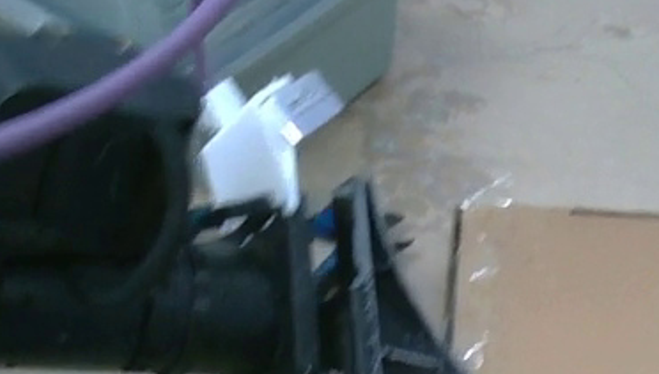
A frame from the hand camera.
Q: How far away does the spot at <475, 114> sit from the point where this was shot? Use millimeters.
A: 583 mm.
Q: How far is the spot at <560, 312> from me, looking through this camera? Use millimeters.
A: 379 mm.
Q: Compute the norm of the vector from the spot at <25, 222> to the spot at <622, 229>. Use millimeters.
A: 304 mm.
